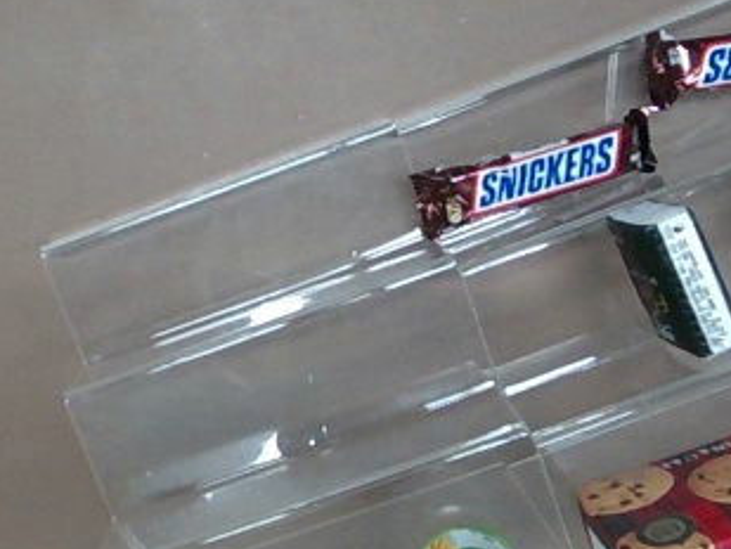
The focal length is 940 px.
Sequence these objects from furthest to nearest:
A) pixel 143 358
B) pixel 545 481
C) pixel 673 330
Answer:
pixel 143 358, pixel 673 330, pixel 545 481

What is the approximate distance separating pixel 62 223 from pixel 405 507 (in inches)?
10.63

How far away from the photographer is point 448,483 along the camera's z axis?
1.716ft

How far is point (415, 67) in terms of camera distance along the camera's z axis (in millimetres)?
575

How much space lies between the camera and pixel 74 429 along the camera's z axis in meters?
0.578

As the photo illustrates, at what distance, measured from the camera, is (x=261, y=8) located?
562mm

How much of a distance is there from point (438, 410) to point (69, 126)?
0.914 ft

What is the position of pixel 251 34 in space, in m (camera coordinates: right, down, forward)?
(-0.069, -0.146, 0.564)

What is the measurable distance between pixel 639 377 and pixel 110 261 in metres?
0.335

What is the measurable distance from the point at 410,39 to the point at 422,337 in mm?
190

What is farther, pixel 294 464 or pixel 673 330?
pixel 294 464

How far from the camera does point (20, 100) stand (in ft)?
1.823

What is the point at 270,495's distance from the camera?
564 mm

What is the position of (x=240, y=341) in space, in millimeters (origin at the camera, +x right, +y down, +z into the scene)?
(-77, 41, 572)

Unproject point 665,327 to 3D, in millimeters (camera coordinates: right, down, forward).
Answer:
(164, 29, 535)

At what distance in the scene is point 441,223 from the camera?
530 mm

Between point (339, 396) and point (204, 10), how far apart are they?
0.818 feet

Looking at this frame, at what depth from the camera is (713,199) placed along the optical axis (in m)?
0.597

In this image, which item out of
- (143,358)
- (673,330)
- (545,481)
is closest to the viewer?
(545,481)

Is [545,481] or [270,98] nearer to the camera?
[545,481]

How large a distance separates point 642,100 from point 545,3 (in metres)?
0.082

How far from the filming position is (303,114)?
0.572 metres

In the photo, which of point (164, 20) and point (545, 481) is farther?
point (164, 20)
